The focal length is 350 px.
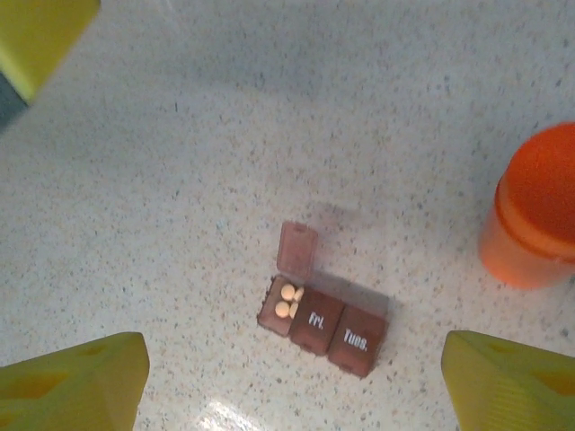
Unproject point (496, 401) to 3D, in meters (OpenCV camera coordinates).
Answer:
(0.042, 0.037, 0.071)

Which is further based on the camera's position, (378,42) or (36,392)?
(378,42)

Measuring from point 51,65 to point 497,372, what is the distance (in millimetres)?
130

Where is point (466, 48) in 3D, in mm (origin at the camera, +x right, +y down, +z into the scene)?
(139, -134, 273)

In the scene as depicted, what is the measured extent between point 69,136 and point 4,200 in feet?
0.411

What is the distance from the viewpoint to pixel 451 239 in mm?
238

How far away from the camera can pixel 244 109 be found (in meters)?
0.341

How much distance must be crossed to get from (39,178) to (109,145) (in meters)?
0.117

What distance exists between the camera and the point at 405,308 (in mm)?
236

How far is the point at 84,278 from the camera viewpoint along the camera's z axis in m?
0.358

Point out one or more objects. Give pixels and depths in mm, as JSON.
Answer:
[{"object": "speckled table", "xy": [162, 180], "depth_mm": 357}, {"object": "orange bottle", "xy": [535, 211], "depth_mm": 128}]

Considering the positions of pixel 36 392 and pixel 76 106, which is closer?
pixel 36 392

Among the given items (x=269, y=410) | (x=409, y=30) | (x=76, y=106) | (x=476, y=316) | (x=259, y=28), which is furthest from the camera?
(x=76, y=106)

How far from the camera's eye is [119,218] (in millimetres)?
364

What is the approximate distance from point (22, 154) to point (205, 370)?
0.408 metres

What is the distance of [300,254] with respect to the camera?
241 millimetres

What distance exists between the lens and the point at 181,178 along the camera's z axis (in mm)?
347

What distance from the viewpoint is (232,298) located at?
287 millimetres
